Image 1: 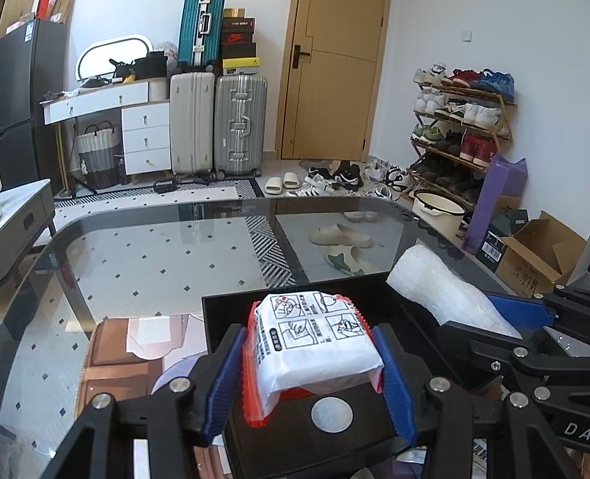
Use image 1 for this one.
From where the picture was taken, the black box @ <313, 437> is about 0.15 metres away.
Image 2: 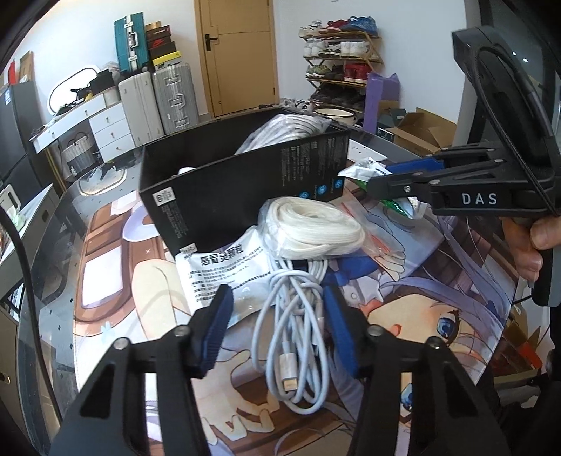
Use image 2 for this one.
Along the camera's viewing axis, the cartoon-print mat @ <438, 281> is 0.14 metres out.
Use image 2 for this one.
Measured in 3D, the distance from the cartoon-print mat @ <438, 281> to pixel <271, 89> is 2.86 metres.
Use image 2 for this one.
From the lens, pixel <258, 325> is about 0.11 metres away.
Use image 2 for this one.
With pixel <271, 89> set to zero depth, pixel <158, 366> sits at -2.24 metres.
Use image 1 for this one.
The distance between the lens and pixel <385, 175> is 2.07 metres.
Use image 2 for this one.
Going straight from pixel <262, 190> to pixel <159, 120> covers 1.94 metres.
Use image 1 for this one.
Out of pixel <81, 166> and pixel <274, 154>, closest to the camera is pixel <81, 166>.
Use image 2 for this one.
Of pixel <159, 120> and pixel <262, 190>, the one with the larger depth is pixel <159, 120>.
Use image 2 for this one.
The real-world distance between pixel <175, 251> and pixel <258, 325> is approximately 0.09 metres.
